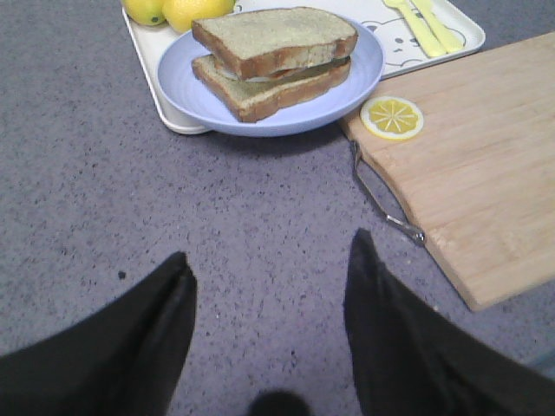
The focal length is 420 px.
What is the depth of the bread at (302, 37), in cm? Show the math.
Physical size ≈ 13.9 cm
Edges: (211, 51), (355, 29)
Apparent size = √((355 − 211)² + (51 − 29)²) = 146 px
Distance from the camera = focal length × physical size ÷ apparent size = 420 × 13.9 ÷ 146 = 40.0 cm
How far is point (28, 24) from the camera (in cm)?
54.2
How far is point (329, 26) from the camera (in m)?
0.413
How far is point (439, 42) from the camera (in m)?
0.487
